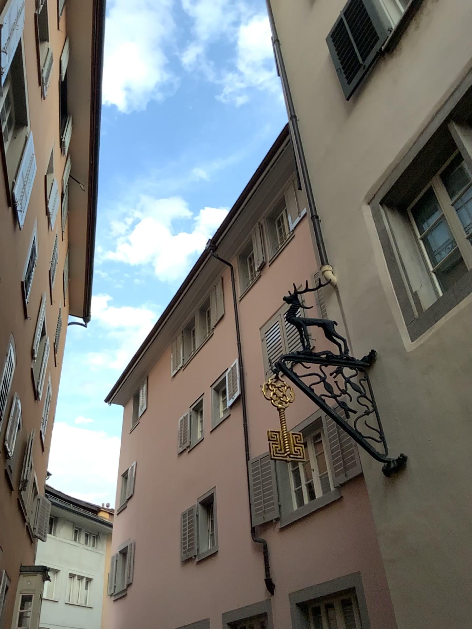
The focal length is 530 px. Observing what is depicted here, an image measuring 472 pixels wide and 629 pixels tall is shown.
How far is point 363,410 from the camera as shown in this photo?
4.34 meters

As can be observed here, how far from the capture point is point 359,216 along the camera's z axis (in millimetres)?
4906

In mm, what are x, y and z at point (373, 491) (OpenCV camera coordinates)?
(1074, 1403, 4145)

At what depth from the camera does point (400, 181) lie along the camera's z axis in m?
4.45

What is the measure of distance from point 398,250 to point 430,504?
197 cm

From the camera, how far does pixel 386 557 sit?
12.6ft

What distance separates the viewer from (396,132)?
15.0 ft

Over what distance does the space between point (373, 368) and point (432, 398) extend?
0.75m

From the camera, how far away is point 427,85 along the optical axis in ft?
13.8

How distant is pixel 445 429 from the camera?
3424 mm

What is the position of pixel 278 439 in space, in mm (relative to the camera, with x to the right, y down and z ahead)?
(289, 899, 3736)

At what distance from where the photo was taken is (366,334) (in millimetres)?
4539

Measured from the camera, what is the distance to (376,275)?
4438mm

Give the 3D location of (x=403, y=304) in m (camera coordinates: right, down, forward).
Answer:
(1.29, -0.06, 4.11)
